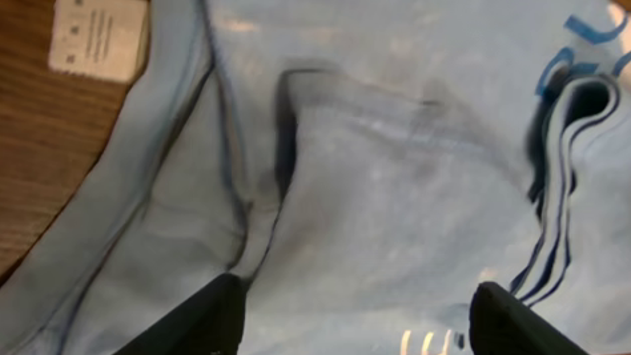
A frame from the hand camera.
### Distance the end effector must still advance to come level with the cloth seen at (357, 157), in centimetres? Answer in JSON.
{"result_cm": 6.4}

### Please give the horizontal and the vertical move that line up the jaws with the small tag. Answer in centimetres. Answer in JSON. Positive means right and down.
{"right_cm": -8.0, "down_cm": -4.4}

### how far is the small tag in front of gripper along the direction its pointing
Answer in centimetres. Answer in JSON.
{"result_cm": 6.4}

